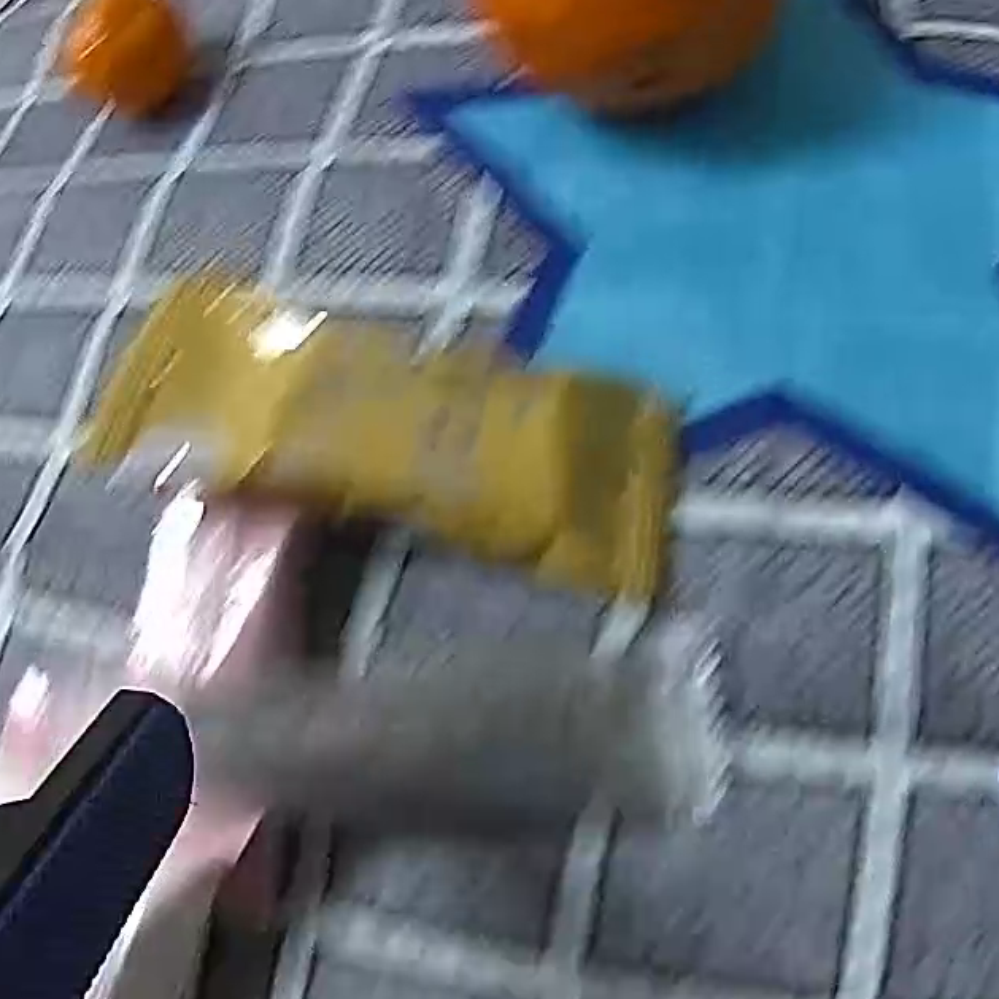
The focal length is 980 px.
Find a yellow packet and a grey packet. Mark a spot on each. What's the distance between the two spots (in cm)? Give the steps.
Yellow packet: at (393, 431), depth ≈ 14.4 cm
Grey packet: at (456, 732), depth ≈ 12.7 cm
Gap in the image plane ≈ 4.2 cm
Depth gap = 14.4 − 12.7 = 1.7 cm
Straight-line distance = √(gap in the image plane² + depth gap²) = √(4.2² + 1.7²) = 4.5 cm
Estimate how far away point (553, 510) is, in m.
0.142
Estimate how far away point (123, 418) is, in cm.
14.8
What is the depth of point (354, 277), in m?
0.190
